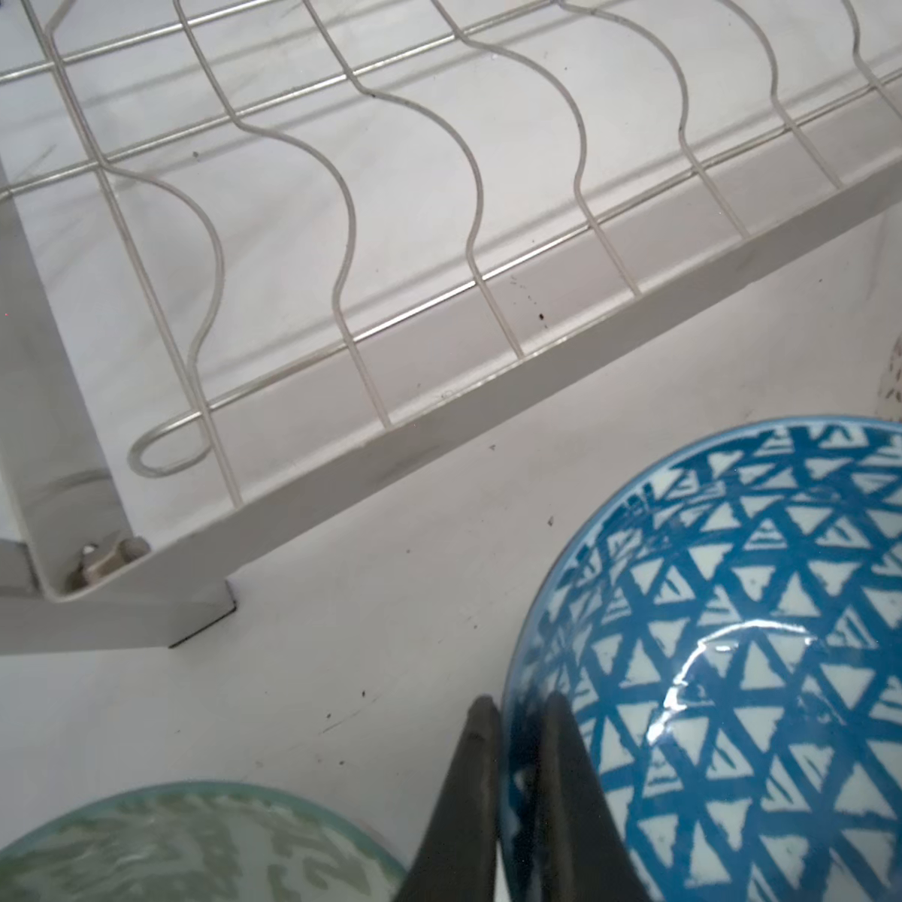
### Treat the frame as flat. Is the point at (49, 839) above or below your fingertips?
below

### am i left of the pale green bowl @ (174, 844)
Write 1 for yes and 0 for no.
0

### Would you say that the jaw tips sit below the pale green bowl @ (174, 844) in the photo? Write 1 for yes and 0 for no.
0

